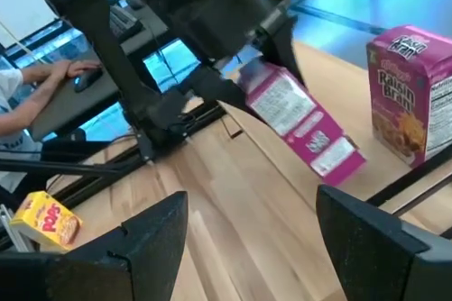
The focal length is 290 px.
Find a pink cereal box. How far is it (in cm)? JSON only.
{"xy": [281, 101], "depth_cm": 24.5}
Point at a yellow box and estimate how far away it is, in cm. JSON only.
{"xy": [42, 219], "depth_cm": 57.5}
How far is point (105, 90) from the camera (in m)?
0.99
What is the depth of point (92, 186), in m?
0.71
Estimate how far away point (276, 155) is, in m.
0.38
